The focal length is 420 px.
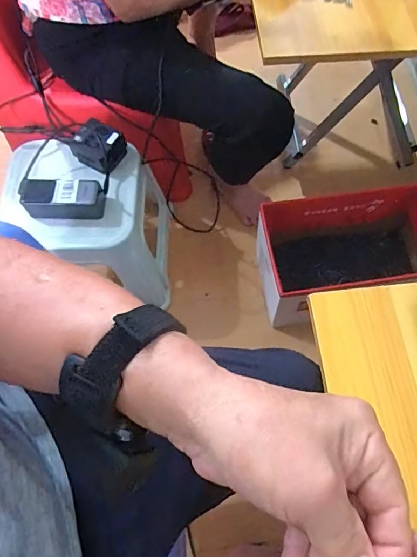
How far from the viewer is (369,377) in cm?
44.1

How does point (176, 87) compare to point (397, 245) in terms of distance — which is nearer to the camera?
point (176, 87)

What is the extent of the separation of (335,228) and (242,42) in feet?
2.664

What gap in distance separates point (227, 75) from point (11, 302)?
0.608 meters

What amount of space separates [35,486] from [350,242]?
850 mm

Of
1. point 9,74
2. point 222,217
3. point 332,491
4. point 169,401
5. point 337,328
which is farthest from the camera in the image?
point 222,217

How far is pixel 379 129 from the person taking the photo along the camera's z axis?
1.239 m

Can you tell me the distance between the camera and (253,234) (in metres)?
1.070

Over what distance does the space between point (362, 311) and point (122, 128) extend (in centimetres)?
64.1

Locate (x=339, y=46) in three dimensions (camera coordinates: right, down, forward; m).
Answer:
(0.202, -0.353, 0.626)

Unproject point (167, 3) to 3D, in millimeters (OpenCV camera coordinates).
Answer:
(-62, -438, 685)

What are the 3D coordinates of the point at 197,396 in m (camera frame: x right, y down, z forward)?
(-0.004, 0.057, 0.210)

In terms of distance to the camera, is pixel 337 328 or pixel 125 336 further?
pixel 337 328

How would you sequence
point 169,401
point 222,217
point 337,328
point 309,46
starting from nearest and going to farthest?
point 169,401 → point 337,328 → point 309,46 → point 222,217

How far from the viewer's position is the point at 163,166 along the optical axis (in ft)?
3.289

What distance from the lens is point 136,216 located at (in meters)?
0.824

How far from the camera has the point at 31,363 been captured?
0.823 ft

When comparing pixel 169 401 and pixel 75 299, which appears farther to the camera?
pixel 75 299

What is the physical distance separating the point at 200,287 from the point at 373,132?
0.725 m

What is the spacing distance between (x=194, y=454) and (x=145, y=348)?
6.1cm

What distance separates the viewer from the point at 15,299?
25.3cm

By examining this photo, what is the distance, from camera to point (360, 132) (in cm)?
126.4

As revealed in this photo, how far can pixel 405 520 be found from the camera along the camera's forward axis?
0.627 feet
